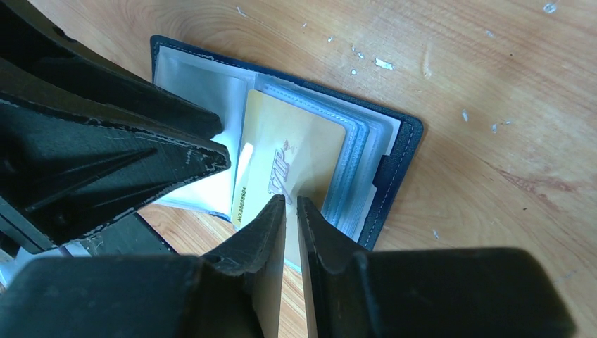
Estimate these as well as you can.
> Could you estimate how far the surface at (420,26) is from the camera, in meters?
Approx. 0.115 m
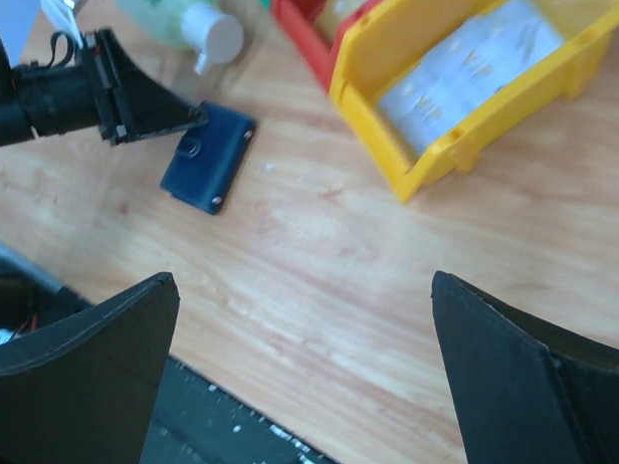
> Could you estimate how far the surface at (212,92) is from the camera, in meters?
Approx. 0.469 m
